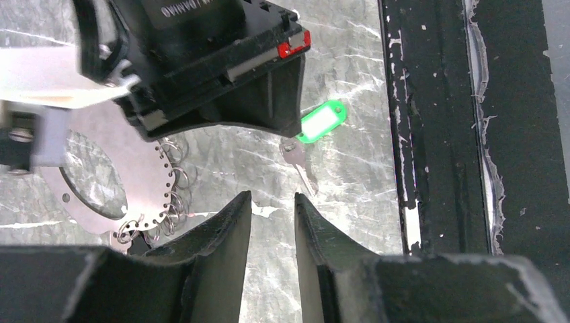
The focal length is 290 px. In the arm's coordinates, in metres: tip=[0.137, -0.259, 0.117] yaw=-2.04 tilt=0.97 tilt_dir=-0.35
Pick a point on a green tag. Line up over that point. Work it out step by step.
Green tag: at (327, 117)
Where the gripper would land: (299, 192)
Offset right in the picture ≈ 0.025 m
Offset up in the picture ≈ 0.063 m
Picture right, in the arm's axes = (cos(yaw), sin(yaw)) = (cos(-2.04), sin(-2.04)) = (-0.452, -0.892)
Picture up, in the arm's axes = (-sin(yaw), cos(yaw)) = (0.892, -0.452)
Move = offset right × picture right + offset up × picture up = 0.025 × (-0.452, -0.892) + 0.063 × (0.892, -0.452) = (0.045, -0.051) m
Target = tip + move = (0.137, -0.259) + (0.045, -0.051) = (0.182, -0.310) m
Distance to move = √(0.045² + (-0.051)²) = 0.068 m
Lined up to begin with (within 0.02 m)? 0.068 ≥ 0.02, so no
